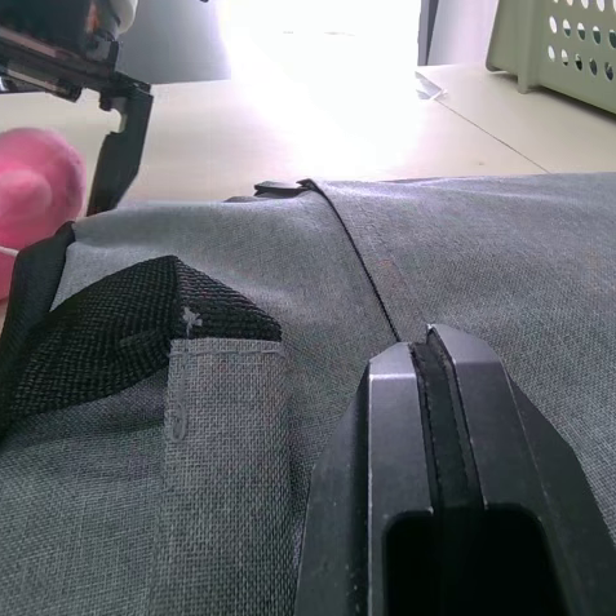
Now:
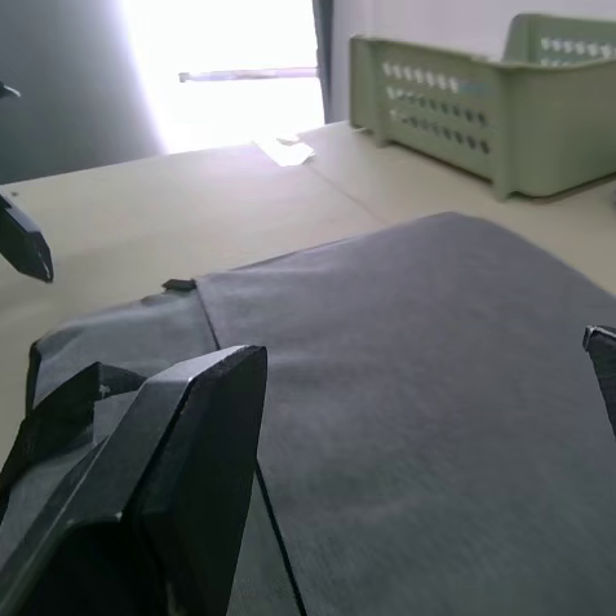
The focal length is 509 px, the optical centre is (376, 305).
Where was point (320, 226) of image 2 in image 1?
[471, 167]
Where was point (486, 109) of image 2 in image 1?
out of view
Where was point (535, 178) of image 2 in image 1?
out of view
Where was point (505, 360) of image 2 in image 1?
out of view
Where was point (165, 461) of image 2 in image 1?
on the gripper
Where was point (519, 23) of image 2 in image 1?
out of view
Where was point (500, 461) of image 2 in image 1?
out of view
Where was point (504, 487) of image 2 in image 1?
out of view
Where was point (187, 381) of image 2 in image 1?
on the gripper
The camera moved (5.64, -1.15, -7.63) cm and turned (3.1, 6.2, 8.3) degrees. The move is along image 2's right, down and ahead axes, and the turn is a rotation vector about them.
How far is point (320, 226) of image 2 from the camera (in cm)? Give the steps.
Same point in image 1: (471, 167)
Lens distortion: small
Without the rotation = (471, 167) rotated by (-3.1, -6.2, -8.3) degrees = (396, 190)
Disparity in x = 396 - 320 = 76 px
Pixels from centre = 396 - 376 = 20 px
Depth = (focal length * move right - pixels from centre * move ahead) / disparity = (509 * 5.64 - 20 * (-7.63)) / 76 = (2870.76 - (-152.6)) / 76 = 3023.36 / 76 = 39.8 cm
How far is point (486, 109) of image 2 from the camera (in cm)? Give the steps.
Same point in image 1: out of view, so can't triangulate
Depth by eye: about 45.1 cm
